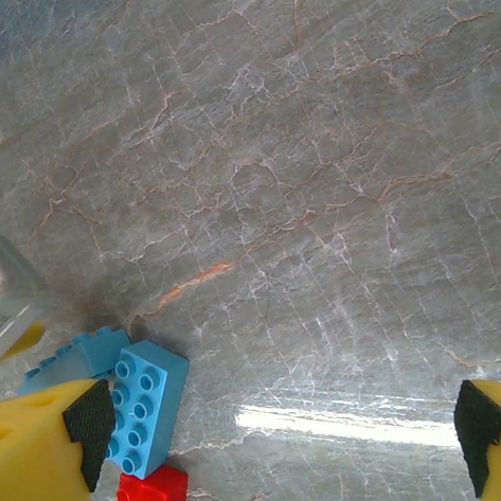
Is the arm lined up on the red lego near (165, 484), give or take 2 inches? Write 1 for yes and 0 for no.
0

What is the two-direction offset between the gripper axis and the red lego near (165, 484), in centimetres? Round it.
left 6 centimetres, down 14 centimetres

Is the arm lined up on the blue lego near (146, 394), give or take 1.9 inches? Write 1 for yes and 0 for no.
0

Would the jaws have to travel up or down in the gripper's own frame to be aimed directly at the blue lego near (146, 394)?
down

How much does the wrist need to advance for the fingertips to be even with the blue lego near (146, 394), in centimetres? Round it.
approx. 9 centimetres

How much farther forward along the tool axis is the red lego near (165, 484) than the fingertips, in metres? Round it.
approx. 0.07 metres

